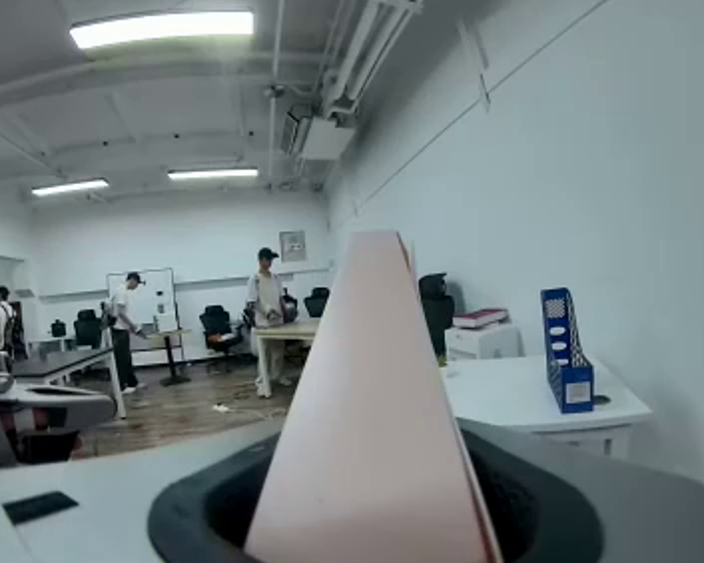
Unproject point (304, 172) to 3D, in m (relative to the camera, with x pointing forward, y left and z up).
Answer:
(5.117, 0.860, 1.902)

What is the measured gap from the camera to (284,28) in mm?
2387

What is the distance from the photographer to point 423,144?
7.253ft

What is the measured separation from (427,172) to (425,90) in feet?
2.158

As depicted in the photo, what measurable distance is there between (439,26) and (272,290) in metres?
3.222

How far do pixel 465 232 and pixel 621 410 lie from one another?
4.778ft

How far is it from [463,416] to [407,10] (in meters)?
2.191

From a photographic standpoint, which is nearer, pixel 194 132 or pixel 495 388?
pixel 495 388

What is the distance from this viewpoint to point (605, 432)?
58.1 centimetres

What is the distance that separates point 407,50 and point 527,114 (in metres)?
1.592

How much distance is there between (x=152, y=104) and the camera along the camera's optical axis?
3010 mm

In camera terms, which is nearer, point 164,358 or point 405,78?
point 405,78

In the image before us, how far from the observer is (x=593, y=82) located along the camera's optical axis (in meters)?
0.858

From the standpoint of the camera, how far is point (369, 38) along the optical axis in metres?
2.145

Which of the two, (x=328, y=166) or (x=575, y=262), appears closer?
(x=575, y=262)

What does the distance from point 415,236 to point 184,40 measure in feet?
9.473

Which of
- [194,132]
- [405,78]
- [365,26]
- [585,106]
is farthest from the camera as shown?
[194,132]

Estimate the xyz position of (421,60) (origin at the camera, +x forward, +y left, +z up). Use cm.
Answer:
(203.5, -53.1, 176.6)

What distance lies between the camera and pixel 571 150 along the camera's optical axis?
1.043m

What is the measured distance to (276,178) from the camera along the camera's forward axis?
527.6cm

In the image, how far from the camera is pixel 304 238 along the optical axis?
228.96 inches

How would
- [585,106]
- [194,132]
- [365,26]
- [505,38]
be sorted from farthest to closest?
[194,132], [365,26], [505,38], [585,106]

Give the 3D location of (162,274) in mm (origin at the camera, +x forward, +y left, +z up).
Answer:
(5036, 3407, 100)
